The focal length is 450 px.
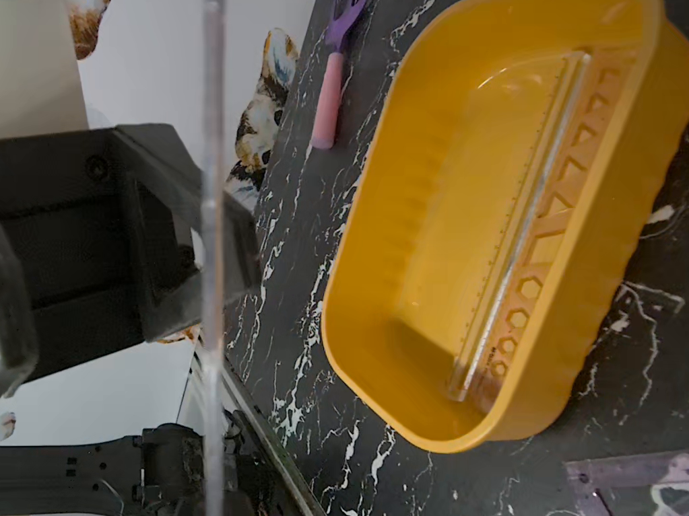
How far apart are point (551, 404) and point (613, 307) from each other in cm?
5.9

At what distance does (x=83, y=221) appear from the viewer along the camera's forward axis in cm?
14.6

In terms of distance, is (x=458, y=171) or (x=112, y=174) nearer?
(x=112, y=174)

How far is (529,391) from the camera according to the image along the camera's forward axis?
27.0cm

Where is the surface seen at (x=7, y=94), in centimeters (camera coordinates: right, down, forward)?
(-11.6, -5.4, 13.3)

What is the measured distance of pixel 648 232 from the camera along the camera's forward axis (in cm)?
29.1

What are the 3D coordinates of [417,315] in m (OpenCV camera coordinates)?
(0.052, 0.044, 0.393)

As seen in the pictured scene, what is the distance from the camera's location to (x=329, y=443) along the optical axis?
0.451 meters

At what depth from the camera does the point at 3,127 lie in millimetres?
134

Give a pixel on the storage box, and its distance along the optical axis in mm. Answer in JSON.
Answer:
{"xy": [370, 244], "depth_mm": 388}

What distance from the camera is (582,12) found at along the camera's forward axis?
0.987 feet

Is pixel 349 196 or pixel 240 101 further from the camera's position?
pixel 240 101

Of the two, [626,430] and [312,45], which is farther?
[312,45]

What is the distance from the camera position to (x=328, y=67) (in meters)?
0.554

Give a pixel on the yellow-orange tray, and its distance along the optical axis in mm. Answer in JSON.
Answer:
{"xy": [377, 189], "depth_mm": 379}

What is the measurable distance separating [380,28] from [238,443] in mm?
487

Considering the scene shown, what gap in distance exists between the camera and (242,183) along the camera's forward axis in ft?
2.462

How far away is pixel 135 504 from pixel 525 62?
47.8 centimetres

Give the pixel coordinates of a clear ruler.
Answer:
(214, 132)

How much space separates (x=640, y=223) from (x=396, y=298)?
168 millimetres
